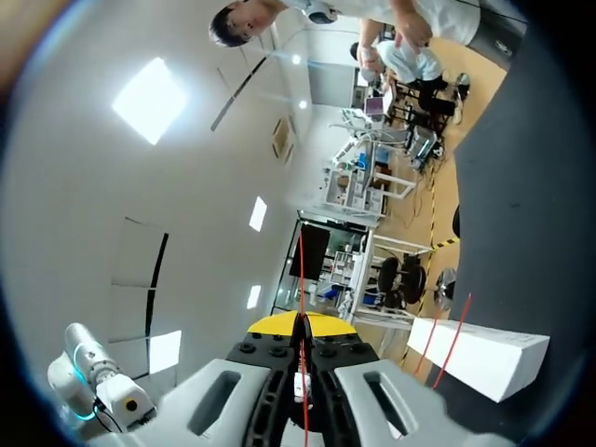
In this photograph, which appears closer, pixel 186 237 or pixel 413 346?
pixel 413 346

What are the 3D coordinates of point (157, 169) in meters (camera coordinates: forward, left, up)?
(1.344, 1.296, 0.525)

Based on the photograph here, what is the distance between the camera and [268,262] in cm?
502.7

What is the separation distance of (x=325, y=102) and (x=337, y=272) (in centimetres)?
542.0

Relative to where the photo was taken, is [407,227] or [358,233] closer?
[407,227]

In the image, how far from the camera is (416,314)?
66.38 inches

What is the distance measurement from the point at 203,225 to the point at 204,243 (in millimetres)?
249

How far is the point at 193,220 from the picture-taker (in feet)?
6.655

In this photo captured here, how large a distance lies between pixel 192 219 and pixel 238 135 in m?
1.354

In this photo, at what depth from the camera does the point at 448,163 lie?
160.8 centimetres

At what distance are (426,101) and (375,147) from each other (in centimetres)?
131.7

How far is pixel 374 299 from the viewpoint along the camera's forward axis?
2880 mm

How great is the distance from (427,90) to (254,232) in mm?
3681

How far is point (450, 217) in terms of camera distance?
149.5 centimetres

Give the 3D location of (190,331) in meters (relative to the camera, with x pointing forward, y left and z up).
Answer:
(2.215, 1.631, -1.497)

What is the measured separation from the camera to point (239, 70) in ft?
6.222

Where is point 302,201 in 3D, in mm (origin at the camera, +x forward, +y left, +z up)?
(5090, 20, 681)

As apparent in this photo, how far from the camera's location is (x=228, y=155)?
239.4 cm

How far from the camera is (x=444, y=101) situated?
52.26 inches

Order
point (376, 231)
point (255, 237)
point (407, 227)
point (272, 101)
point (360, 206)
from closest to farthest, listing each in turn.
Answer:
point (407, 227)
point (272, 101)
point (255, 237)
point (360, 206)
point (376, 231)

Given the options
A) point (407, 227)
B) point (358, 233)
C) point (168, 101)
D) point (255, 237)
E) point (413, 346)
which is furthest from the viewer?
point (358, 233)

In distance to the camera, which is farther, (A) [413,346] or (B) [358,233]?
(B) [358,233]

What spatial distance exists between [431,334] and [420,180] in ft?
9.096
